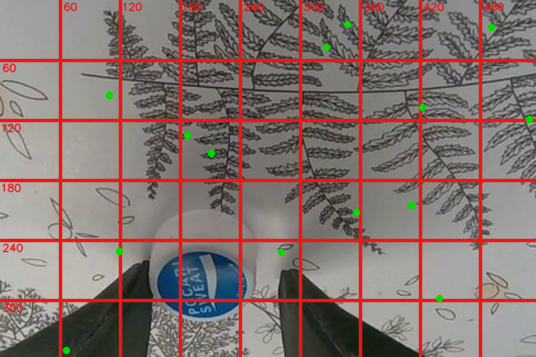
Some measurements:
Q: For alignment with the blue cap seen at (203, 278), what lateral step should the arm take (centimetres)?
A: Left: 0.3 cm.
